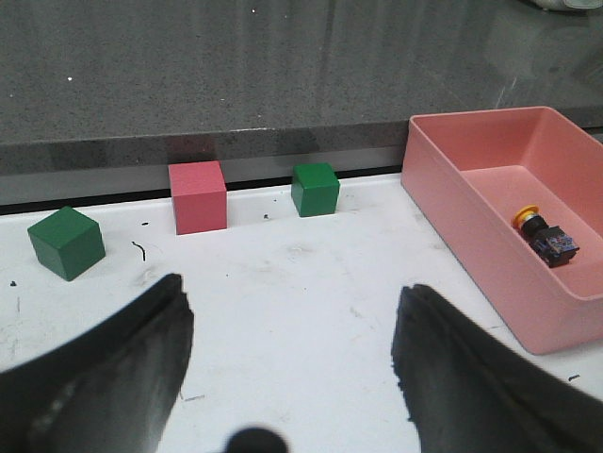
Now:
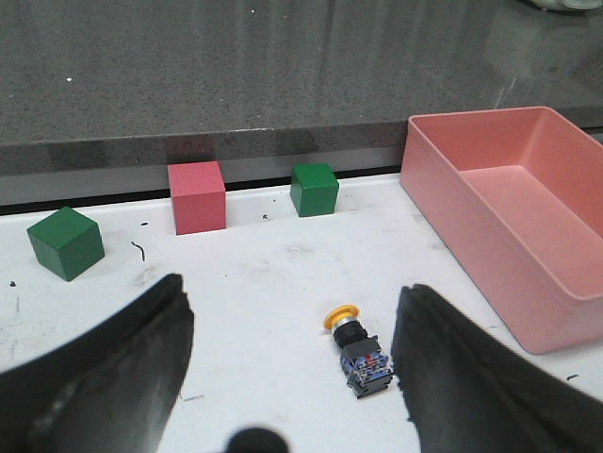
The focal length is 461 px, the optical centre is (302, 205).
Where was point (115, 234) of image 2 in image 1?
[116, 234]
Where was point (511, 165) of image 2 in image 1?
[512, 165]
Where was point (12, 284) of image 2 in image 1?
[13, 284]
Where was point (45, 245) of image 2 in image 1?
[46, 245]
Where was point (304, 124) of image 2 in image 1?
[305, 123]
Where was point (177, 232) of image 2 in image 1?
[178, 232]
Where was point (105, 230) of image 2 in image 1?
[105, 230]
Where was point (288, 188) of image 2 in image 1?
[289, 188]
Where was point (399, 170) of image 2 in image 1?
[399, 170]
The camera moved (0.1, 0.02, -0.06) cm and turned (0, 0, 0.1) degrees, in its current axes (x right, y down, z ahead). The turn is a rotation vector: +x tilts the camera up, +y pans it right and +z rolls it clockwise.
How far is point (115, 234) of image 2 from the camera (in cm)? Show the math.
Match in image 1: (116, 234)
Lens distortion: small
Without the rotation = (116, 234) rotated by (0, 0, -0.1) degrees = (116, 234)
Shift in x = 116 - 115 = 1 px, too small to triangulate
Estimated depth ≈ 53.8 cm
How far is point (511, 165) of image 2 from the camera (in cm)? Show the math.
Match in image 1: (512, 165)
Lens distortion: small
Without the rotation = (512, 165) rotated by (0, 0, -0.1) degrees = (512, 165)
Shift in x = 512 - 511 = 1 px, too small to triangulate
Estimated depth ≈ 73.2 cm
